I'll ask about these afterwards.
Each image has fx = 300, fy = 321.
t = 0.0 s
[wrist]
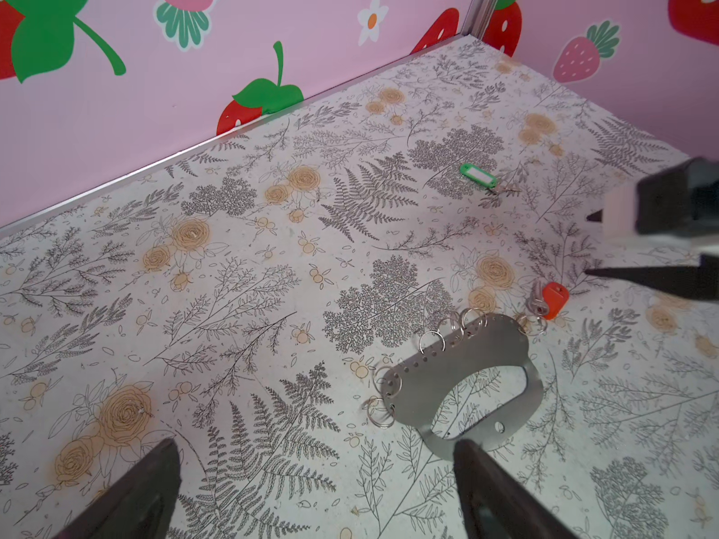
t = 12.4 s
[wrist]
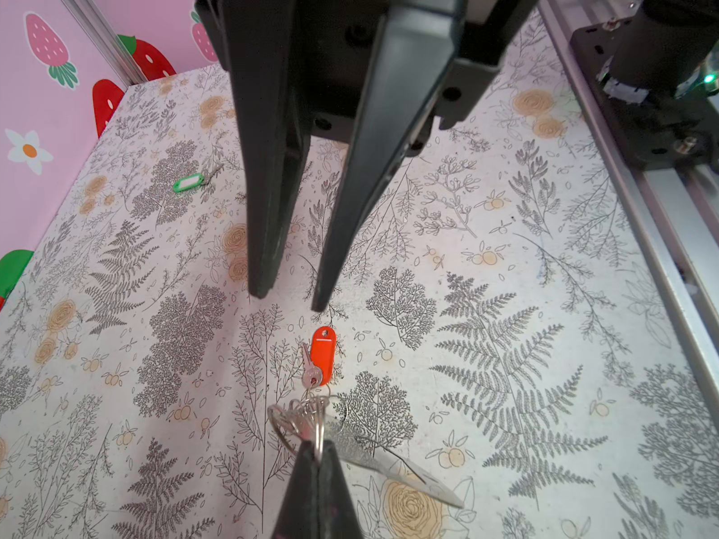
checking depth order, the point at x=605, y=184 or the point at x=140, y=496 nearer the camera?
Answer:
point at x=140, y=496
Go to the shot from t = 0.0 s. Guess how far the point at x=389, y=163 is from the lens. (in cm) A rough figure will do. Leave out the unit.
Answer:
41
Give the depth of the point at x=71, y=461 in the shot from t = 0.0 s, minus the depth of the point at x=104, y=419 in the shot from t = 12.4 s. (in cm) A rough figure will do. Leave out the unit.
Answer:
-6
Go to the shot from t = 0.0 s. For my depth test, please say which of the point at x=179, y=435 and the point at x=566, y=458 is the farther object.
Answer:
point at x=566, y=458
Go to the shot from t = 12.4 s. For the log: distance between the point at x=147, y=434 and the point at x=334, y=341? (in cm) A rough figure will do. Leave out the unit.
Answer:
19
